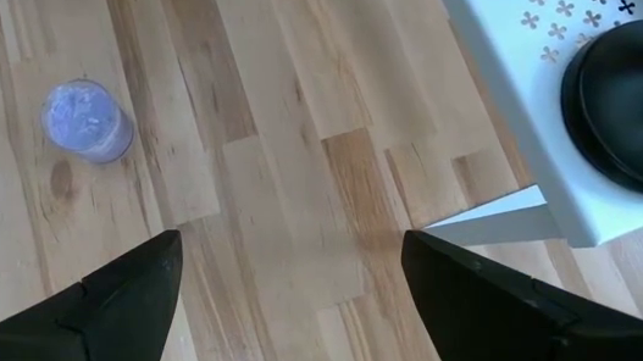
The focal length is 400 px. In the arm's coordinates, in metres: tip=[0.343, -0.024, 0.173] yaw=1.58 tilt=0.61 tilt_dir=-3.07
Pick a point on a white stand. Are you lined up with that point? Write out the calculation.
White stand: pixel (514, 220)
Where the gripper would land, going straight down: (289, 265)
Offset right in the picture ≈ 0.102 m
Offset up in the picture ≈ 0.018 m
Picture right, in the arm's axes = (cos(yaw), sin(yaw)) = (cos(1.58), sin(1.58)) = (-0.009, 1.000)
Picture up, in the arm's axes = (-sin(yaw), cos(yaw)) = (-1.000, -0.009)
Move = offset right × picture right + offset up × picture up = 0.102 × (-0.009, 1.000) + 0.018 × (-1.000, -0.009) = (-0.019, 0.102) m
Goal = tip + move = (0.343, -0.024) + (-0.019, 0.102) = (0.324, 0.078) m
Distance to move = √((-0.019)² + 0.102²) = 0.104 m
Lined up (within 0.02 m)? 0.104 ≥ 0.02, so no
